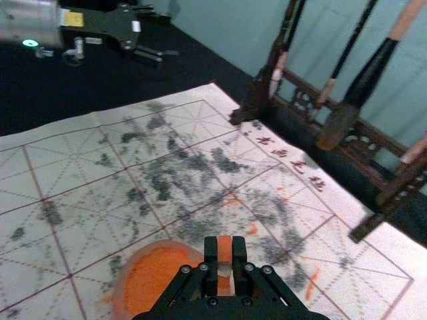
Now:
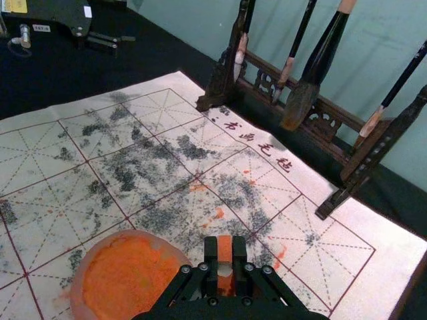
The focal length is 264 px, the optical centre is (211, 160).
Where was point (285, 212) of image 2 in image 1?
[318, 232]
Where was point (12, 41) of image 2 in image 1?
[67, 52]
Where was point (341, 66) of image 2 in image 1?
[379, 87]
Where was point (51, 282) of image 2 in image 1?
[93, 285]
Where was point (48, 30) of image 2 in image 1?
[99, 42]
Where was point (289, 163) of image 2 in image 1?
[322, 182]
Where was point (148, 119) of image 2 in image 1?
[183, 129]
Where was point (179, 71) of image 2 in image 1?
[212, 83]
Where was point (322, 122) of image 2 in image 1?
[360, 144]
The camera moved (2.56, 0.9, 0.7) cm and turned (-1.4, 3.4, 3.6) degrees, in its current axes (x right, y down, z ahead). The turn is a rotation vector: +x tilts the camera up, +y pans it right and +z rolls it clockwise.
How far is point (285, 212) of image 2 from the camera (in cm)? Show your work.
In image 1: (318, 232)
Lens distortion: small
With the camera's turn undone = (318, 232) rotated by (1.4, -3.4, -3.6) degrees = (304, 217)
Disparity in x = 304 − 285 = 19 px
Pixels from centre = 304 − 211 = 93 px
Depth = (focal length × move right − pixels from centre × move ahead) ÷ disparity = (264 × 2.56 − 93 × 0.7) ÷ 19 = (675.84 − 65.1) ÷ 19 = 610.74 ÷ 19 = 32.1 cm
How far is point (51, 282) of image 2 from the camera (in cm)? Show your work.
In image 1: (93, 285)
Lens distortion: small
With the camera's turn undone = (93, 285) rotated by (1.4, -3.4, -3.6) degrees = (83, 288)
Disparity in x = 83 − 51 = 32 px
Pixels from centre = 83 − 211 = -128 px
Depth = (focal length × move right − pixels from centre × move ahead) ÷ disparity = (264 × 2.56 − (-128) × 0.7) ÷ 32 = (675.84 − (-89.6)) ÷ 32 = 765.44 ÷ 32 = 23.9 cm
